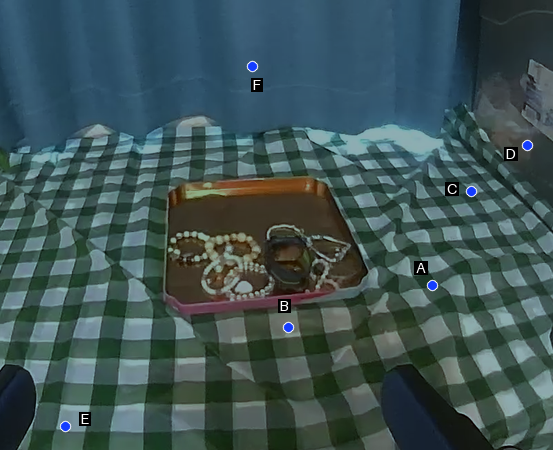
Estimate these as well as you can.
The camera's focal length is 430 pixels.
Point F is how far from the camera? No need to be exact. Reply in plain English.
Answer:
Depth: 72 centimeters.
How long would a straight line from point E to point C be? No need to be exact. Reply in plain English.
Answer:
Roughly 72 centimeters in a straight line.
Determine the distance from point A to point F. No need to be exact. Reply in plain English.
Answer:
It comes to 47 centimeters.
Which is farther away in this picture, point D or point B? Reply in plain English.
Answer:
Probably point D.
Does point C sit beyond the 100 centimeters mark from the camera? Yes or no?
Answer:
No
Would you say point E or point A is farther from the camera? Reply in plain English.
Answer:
Looks like point A.
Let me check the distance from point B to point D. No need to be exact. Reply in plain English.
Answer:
It comes to 55 centimeters.
